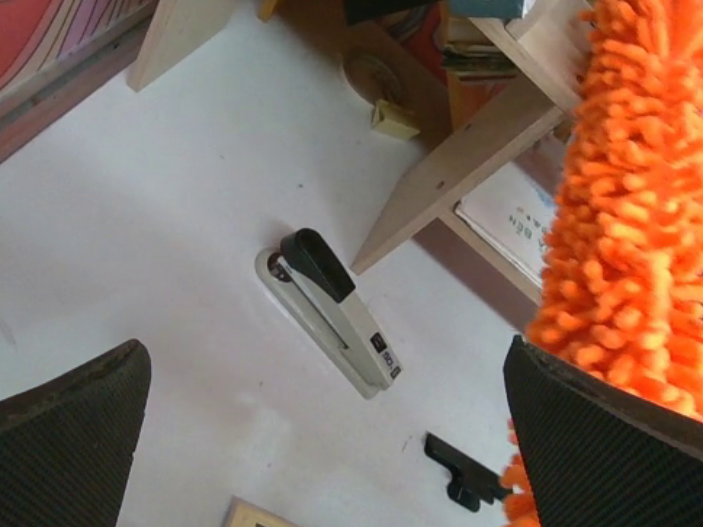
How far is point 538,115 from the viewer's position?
38.5 centimetres

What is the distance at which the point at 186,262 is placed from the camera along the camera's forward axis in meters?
0.440

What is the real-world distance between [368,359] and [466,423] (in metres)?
0.140

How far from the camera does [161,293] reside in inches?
16.41

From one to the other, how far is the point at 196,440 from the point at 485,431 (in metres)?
0.282

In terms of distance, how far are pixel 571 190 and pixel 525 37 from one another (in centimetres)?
11.8

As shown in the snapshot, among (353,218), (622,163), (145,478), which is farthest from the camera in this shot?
(353,218)

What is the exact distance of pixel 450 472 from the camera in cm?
49.2

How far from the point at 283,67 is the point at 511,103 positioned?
0.259 meters

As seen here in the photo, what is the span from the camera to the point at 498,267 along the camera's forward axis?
0.465 meters

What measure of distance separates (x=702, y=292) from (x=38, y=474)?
0.248m

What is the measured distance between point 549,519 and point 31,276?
0.361 metres

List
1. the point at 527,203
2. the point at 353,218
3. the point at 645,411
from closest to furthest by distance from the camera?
the point at 645,411 < the point at 527,203 < the point at 353,218

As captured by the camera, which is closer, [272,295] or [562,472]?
[562,472]

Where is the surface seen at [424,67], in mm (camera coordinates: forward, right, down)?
(761, 96, -257)

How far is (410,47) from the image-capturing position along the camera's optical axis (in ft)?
2.491

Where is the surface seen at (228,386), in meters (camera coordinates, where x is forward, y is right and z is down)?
(0.413, -0.090, 0.091)

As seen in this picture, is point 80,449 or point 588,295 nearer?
point 80,449

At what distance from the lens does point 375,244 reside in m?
0.521

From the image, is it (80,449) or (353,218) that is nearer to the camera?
(80,449)

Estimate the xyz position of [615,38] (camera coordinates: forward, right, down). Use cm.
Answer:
(32.7, 14.7, -12.6)

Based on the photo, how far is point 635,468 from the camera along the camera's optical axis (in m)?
0.085

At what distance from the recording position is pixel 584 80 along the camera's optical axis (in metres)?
0.350
